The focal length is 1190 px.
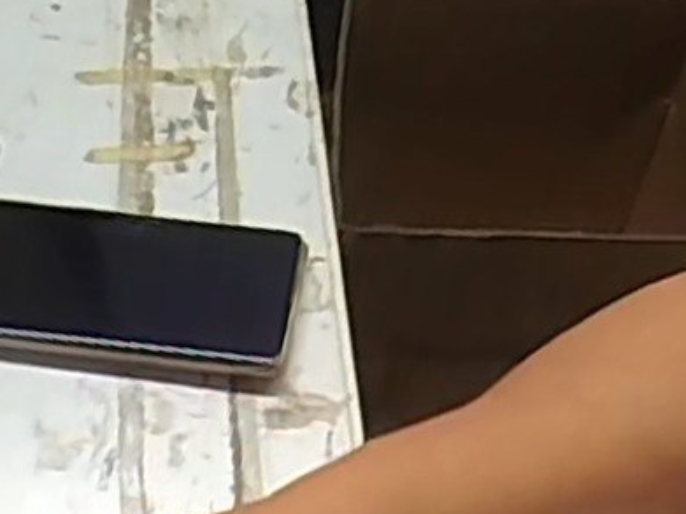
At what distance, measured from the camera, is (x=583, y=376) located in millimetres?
322

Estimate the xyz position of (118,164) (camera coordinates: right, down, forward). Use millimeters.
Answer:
(-108, -45, 572)

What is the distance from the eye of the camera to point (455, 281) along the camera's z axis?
1.013m

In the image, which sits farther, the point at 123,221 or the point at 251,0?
the point at 251,0

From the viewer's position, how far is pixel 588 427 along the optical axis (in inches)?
12.07

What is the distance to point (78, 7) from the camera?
638mm

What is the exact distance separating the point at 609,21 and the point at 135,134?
70.1 centimetres

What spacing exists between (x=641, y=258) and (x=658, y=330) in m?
0.659

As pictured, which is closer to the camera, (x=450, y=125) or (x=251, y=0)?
(x=251, y=0)

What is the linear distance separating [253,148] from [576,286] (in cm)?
49.1

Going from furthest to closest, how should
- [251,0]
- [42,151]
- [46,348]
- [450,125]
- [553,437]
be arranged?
[450,125] > [251,0] > [42,151] > [46,348] > [553,437]

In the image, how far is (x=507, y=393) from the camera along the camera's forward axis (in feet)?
1.042

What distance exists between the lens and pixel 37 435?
480mm

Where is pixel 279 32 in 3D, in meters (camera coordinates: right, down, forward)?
(-0.034, -0.120, 0.634)

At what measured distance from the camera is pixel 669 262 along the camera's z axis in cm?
97.5

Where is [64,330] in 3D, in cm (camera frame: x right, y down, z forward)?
(-11.6, 3.1, 49.8)

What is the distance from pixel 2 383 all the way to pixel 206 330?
0.088 meters

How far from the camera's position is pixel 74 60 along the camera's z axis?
24.20 inches

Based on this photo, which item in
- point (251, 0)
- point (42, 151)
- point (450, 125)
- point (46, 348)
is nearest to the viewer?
point (46, 348)

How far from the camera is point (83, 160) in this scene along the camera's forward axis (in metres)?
0.572

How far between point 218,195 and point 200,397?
111 millimetres

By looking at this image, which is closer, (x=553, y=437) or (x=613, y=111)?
(x=553, y=437)

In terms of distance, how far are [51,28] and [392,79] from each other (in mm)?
570
